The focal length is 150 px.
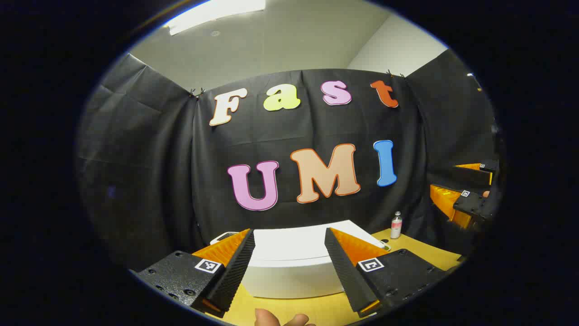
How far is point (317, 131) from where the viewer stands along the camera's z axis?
745 millimetres

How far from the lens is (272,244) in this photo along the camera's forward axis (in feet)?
1.20

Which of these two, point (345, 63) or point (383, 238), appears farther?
point (345, 63)

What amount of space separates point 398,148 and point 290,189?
70.9 centimetres

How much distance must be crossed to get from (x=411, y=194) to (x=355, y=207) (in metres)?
0.43

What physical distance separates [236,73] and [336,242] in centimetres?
154.0

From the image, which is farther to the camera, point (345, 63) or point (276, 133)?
point (345, 63)

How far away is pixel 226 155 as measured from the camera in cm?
77.6

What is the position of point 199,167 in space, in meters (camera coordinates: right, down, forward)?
(-0.558, 0.014, 0.772)

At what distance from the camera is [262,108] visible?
78.5 centimetres

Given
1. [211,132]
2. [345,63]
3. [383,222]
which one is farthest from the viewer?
[345,63]

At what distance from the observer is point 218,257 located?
7.9 centimetres

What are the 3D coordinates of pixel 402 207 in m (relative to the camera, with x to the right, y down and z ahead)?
(0.704, 0.292, 0.656)

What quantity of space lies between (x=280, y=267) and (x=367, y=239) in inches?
9.76

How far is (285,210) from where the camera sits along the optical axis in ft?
2.35

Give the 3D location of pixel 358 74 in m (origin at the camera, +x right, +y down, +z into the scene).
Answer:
(0.499, -0.748, 0.763)

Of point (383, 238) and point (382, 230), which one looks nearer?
point (383, 238)

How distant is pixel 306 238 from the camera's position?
1.289 ft

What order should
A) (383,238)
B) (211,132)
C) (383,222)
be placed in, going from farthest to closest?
(211,132) > (383,222) > (383,238)

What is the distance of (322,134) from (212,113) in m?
0.71

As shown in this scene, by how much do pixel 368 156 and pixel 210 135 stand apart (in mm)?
941

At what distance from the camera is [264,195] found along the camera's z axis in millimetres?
740

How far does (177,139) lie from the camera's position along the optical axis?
2.231 feet
